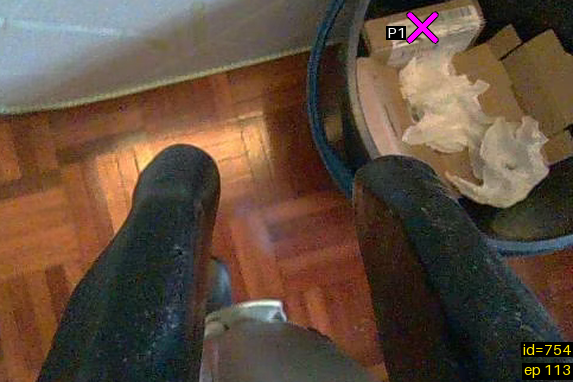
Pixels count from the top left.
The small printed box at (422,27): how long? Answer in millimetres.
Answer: 122 mm
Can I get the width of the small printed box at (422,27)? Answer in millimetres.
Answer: 45 mm
